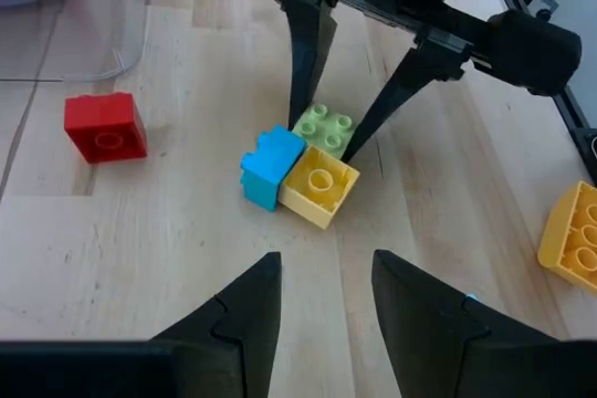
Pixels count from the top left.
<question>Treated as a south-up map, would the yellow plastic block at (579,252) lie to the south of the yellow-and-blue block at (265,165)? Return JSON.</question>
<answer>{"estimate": "no"}</answer>
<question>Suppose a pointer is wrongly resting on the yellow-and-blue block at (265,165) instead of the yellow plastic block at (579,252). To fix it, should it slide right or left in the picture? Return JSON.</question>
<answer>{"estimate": "right"}</answer>
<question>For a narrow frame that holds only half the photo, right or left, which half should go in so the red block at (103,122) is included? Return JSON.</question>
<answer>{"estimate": "left"}</answer>
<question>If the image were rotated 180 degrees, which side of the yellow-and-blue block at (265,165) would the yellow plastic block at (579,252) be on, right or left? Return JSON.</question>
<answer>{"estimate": "left"}</answer>
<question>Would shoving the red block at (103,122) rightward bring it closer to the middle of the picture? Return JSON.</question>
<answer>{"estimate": "yes"}</answer>
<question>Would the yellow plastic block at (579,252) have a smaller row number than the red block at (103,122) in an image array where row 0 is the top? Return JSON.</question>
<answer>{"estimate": "no"}</answer>
